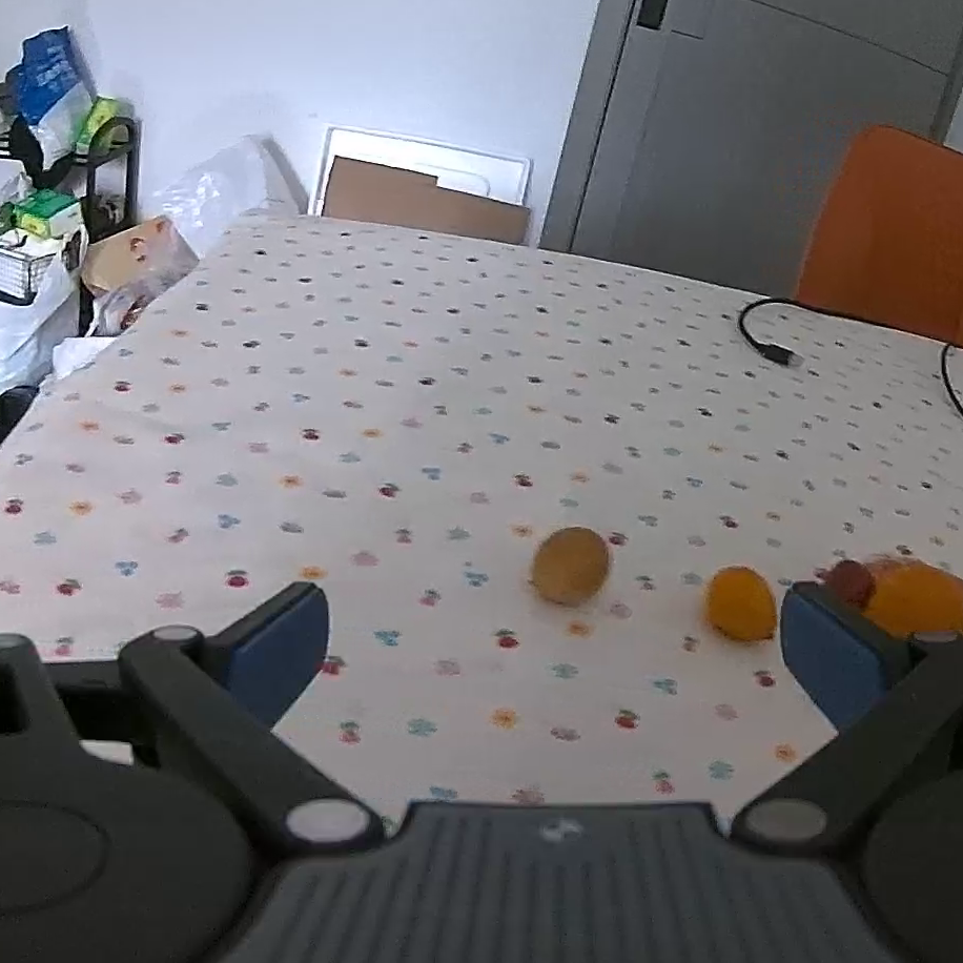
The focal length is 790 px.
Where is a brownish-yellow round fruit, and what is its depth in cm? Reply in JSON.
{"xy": [569, 570], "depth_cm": 26.3}
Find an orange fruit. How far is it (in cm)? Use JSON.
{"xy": [914, 598], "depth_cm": 25.6}
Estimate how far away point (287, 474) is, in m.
0.291
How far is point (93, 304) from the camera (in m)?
1.524
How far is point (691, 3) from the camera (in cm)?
156.0
